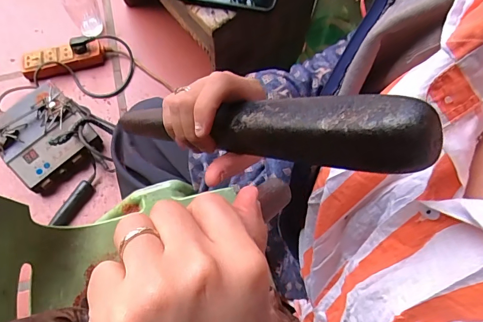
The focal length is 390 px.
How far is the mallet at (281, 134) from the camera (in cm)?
28.4
